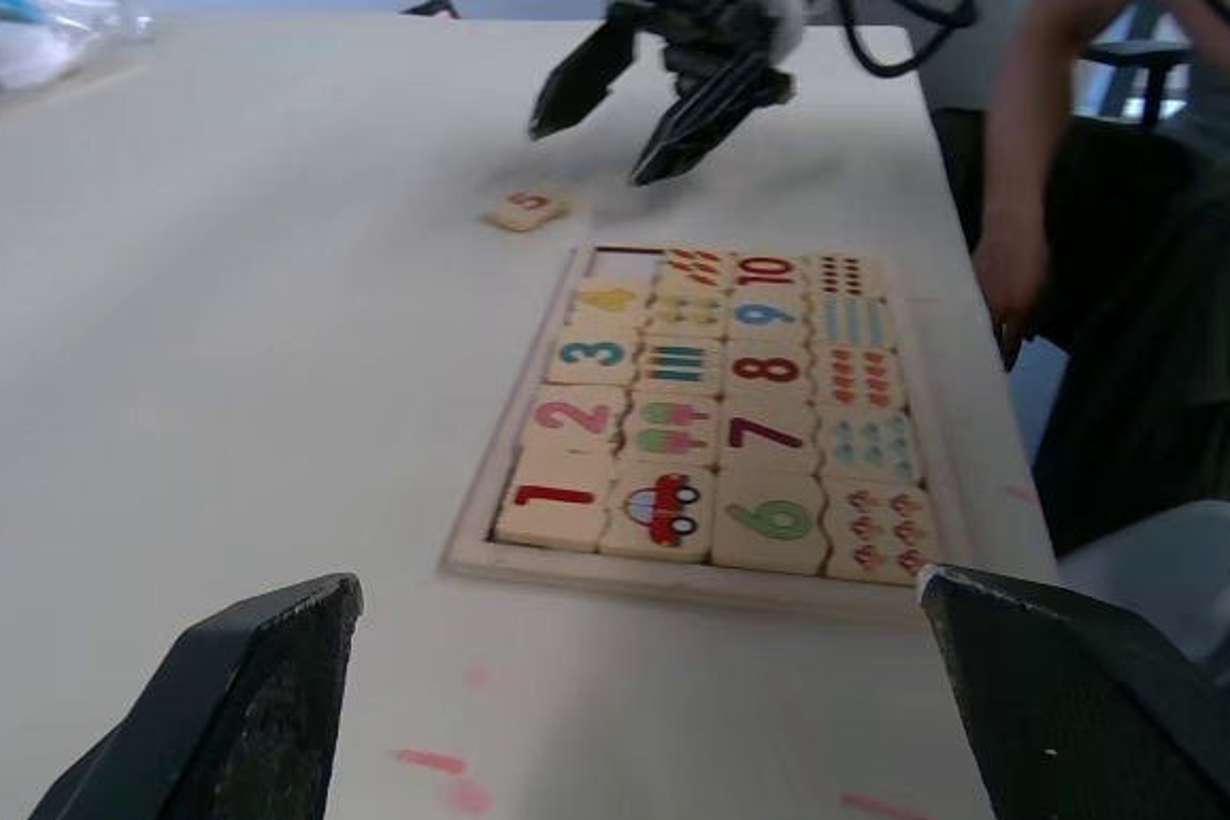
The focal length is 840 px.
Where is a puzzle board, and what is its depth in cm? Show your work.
Location: (718, 435)
Opposite edges: (510, 403), (942, 443)
Size in pixels = √((942 − 510)² + (443 − 403)²) = 434 px
Real size ≈ 13.4 cm
Distance from the camera = focal length × real size ÷ size in pixels = 840 × 13.4 ÷ 434 = 25.9 cm
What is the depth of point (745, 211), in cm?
38.9
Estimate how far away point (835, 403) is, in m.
0.265
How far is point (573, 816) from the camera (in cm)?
16.5
